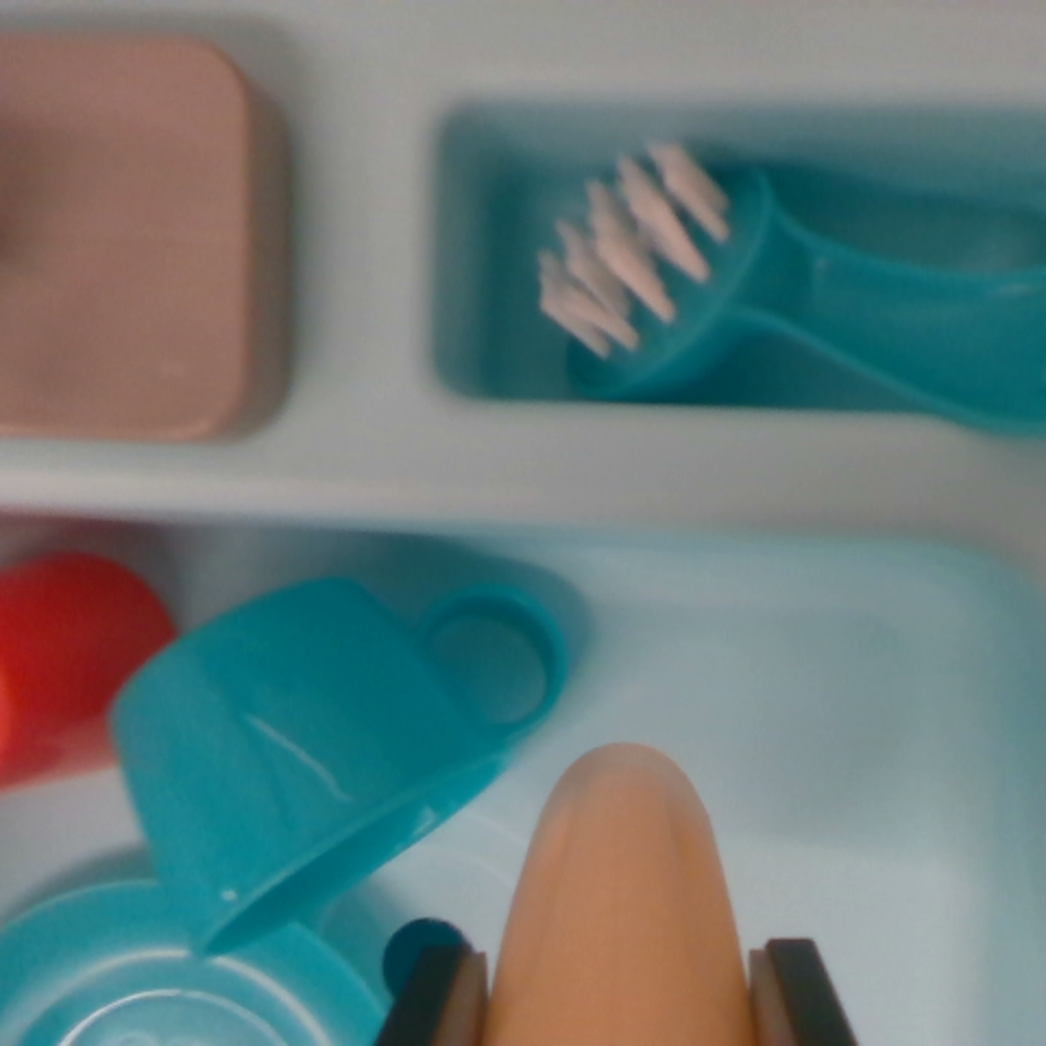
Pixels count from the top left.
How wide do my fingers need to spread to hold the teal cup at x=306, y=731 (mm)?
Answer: Something like 73 millimetres.
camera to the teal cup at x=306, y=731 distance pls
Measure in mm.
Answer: Approximately 199 millimetres.
